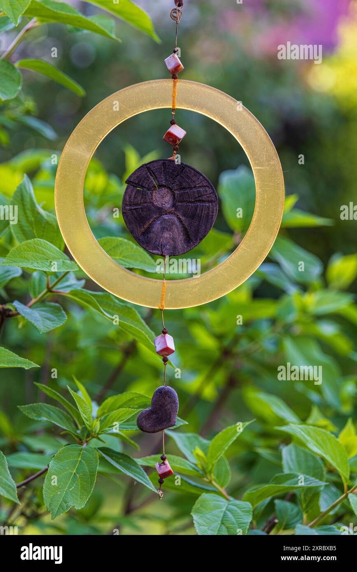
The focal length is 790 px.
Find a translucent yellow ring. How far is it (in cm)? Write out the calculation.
Position in the image: (208, 108)
Opposite edges: (55, 191), (283, 196)
Size in the image = √((283 - 55)² + (196 - 191)²) = 228 px
True size ≈ 15.8 cm
Distance = focal length × true size / size in the image = 790 × 15.8 / 228 = 54.7 cm
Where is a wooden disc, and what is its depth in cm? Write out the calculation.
Position in the image: (169, 207)
Opposite edges: (142, 165), (192, 247)
Size in the image = √((192 - 142)² + (247 - 165)²) = 96 px
True size ≈ 6.7 cm
Distance = focal length × true size / size in the image = 790 × 6.7 / 96 = 55.1 cm
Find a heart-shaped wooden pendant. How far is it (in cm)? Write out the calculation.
Position in the image: (159, 411)
Opposite edges: (145, 432), (174, 390)
Size in the image = √((174 - 145)² + (432 - 390)²) = 51 px
True size ≈ 3.5 cm
Distance = focal length × true size / size in the image = 790 × 3.5 / 51 = 54.2 cm
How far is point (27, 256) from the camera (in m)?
0.55
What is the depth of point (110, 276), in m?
0.55
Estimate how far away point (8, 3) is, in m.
0.55
